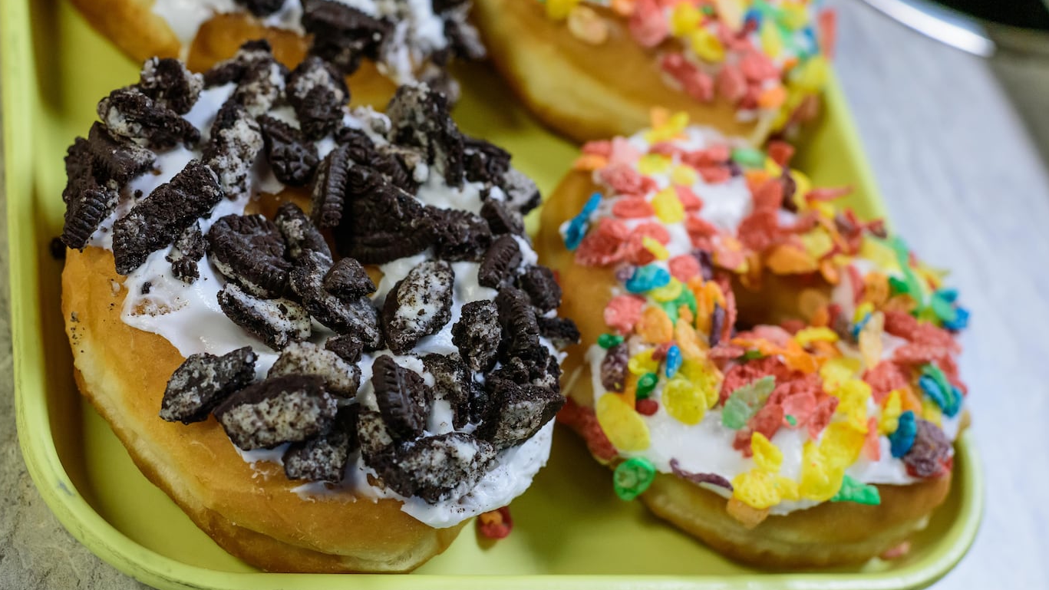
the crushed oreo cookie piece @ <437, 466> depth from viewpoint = 27.1 cm
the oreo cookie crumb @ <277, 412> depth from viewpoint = 26.5 cm
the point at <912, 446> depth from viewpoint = 32.5 cm
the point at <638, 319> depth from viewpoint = 32.1 cm
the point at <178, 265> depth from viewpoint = 27.9 cm
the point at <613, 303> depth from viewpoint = 32.4 cm
